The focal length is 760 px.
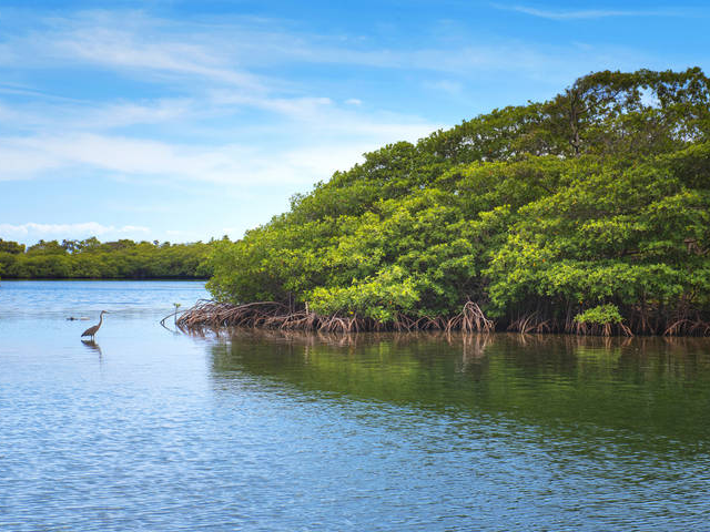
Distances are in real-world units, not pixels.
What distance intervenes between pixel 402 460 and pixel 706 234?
20.1 meters

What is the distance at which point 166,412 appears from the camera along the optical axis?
38.3 ft

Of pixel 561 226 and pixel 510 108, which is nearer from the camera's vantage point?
pixel 561 226

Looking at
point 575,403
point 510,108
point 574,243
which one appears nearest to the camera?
point 575,403

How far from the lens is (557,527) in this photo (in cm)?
655

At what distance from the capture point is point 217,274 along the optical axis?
1342 inches

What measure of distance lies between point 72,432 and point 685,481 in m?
7.55

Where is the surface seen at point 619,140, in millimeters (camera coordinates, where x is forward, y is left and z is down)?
(27269, -9421, -4484)

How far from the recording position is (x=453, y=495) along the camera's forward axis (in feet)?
24.4

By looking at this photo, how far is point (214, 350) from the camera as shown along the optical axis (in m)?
21.7

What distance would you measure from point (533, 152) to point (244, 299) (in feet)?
45.7

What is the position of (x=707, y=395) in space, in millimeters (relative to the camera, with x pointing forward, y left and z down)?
(13517, -6209, 2279)

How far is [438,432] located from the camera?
1030 cm

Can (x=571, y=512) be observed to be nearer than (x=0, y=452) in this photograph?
Yes

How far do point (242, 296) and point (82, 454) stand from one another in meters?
25.0

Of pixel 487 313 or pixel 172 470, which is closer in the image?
pixel 172 470

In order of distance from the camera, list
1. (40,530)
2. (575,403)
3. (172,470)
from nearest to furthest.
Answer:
(40,530) → (172,470) → (575,403)

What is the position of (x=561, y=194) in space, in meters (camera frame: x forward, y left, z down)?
(25.57, -6.91, -2.39)

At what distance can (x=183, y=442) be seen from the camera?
9.64 metres

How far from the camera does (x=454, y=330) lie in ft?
95.8

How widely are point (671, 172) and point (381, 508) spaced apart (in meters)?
20.9

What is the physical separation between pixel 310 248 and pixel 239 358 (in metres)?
12.0

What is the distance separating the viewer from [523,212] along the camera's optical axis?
27501 millimetres
